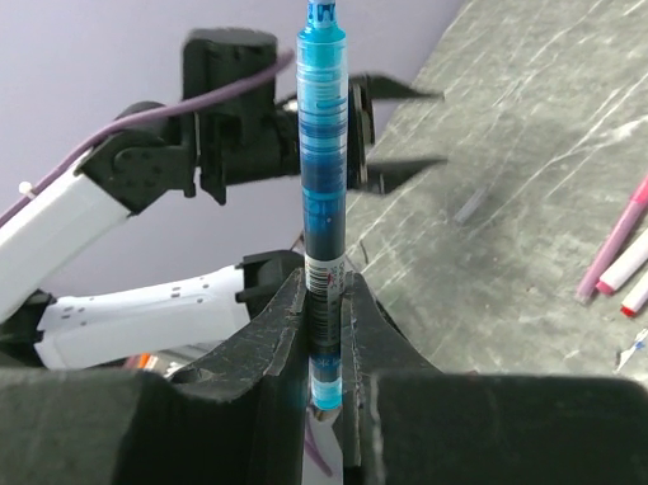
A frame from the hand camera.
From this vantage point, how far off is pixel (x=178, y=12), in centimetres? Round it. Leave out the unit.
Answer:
64
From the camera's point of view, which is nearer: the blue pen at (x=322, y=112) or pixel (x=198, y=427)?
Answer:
pixel (x=198, y=427)
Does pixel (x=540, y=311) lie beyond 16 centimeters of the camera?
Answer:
Yes
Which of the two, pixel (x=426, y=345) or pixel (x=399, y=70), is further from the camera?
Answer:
pixel (x=399, y=70)
